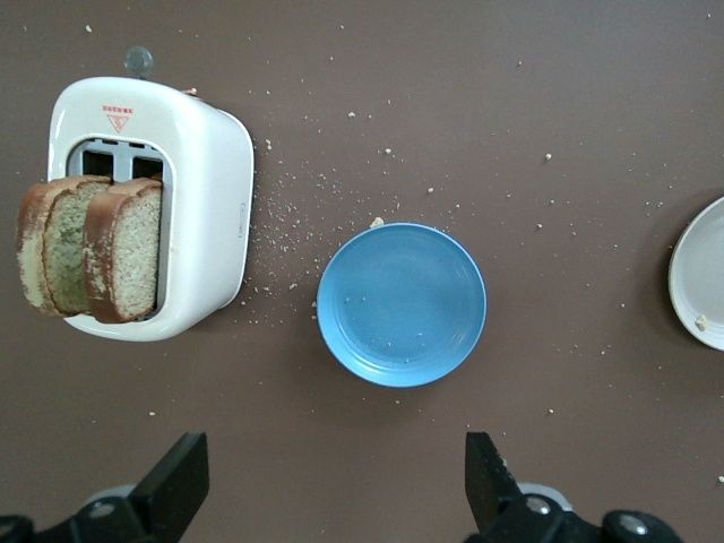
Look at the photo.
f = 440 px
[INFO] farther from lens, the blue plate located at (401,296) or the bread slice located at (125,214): blue plate
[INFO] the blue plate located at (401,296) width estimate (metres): 0.20
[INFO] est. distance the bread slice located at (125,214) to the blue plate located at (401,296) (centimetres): 31
